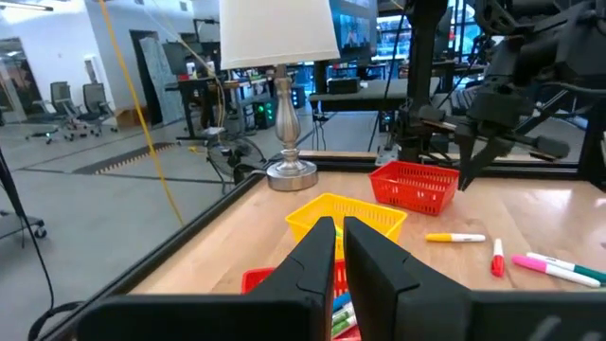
Prompt: Next: depth of the point at x=53, y=193 minus depth of the point at x=413, y=145. [m]
Response: Approximately 2.37 meters.

Prompt: Next: depth of the point at x=69, y=13 minus depth of the point at x=86, y=197. [m]
Response: Approximately 1.86 meters.

Prompt: Next: depth of the point at x=121, y=260 minus depth of the point at x=480, y=215. [m]
Response: Approximately 1.37 meters.

Prompt: Estimate the distance that separates the point at x=480, y=215 and the point at x=172, y=163. [m]
Response: Approximately 3.77 meters.

Prompt: Can you tell how far the point at x=172, y=163 is from the camera? [m]
Response: Approximately 3.77 meters.

Prompt: The point at x=121, y=260 and the point at x=69, y=13: distance? [m]
Response: Approximately 4.96 meters.

